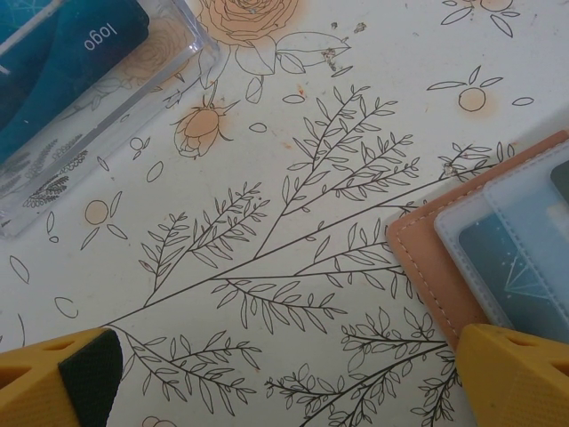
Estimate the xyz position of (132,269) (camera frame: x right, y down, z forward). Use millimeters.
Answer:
(-51, 19, 119)

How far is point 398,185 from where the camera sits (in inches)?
4.29

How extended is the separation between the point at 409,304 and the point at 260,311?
44 mm

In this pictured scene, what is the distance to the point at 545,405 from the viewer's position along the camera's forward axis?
0.210ft

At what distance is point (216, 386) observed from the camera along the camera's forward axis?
4.19 inches

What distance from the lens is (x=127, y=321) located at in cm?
11.5

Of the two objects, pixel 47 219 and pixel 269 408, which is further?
pixel 47 219

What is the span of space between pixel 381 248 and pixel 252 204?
1.70 inches

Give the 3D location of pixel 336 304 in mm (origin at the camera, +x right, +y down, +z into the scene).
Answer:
(17, 27, 105)

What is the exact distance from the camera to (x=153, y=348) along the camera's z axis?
11.2 centimetres

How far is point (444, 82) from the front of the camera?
0.113 m

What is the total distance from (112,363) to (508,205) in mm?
115

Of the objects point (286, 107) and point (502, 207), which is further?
point (286, 107)

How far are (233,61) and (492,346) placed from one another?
119mm

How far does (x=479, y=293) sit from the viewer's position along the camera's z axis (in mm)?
95

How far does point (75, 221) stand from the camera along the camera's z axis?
0.126 meters

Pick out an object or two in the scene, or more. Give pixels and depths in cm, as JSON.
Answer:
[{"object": "teal card", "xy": [498, 261], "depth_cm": 9.3}]
